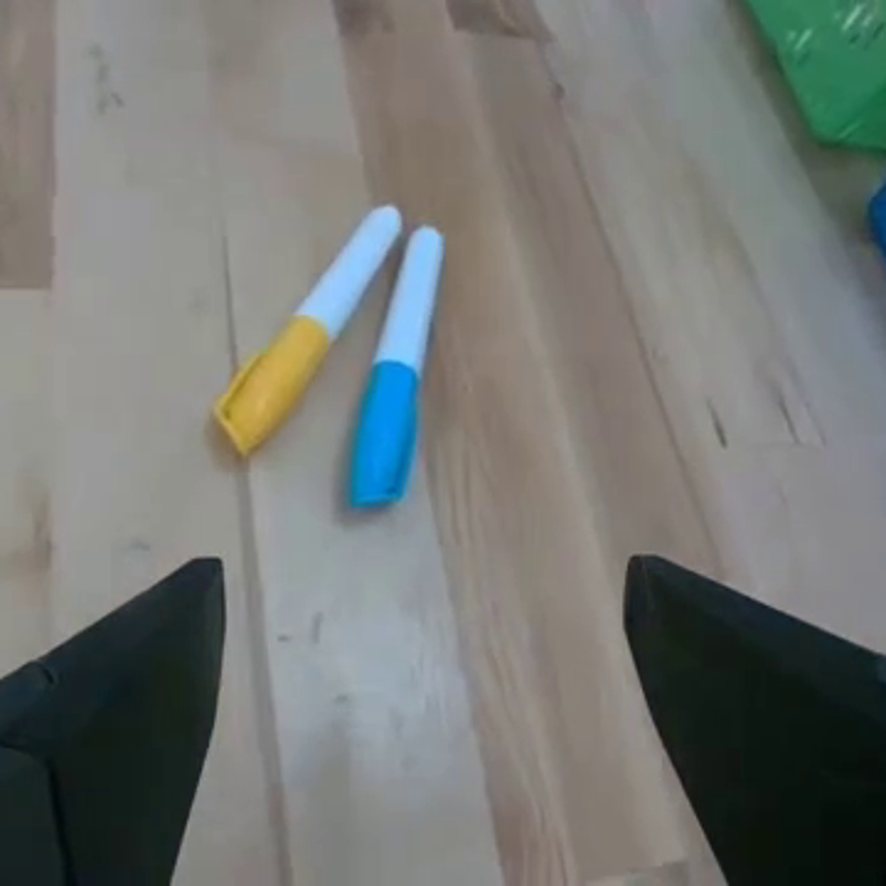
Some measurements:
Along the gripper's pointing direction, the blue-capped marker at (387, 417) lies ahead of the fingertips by 3.4 in.
